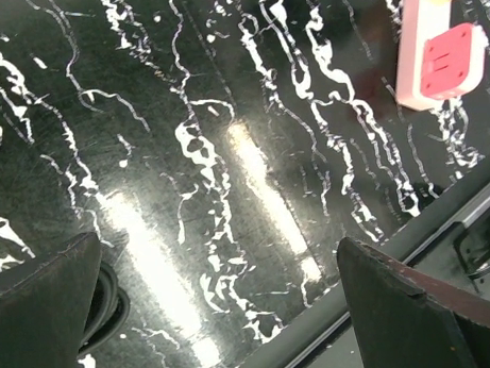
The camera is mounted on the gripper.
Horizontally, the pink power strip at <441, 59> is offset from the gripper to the right.
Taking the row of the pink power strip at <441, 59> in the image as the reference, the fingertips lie below it.
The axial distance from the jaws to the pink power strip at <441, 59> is 0.29 metres.
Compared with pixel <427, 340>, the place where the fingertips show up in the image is higher.
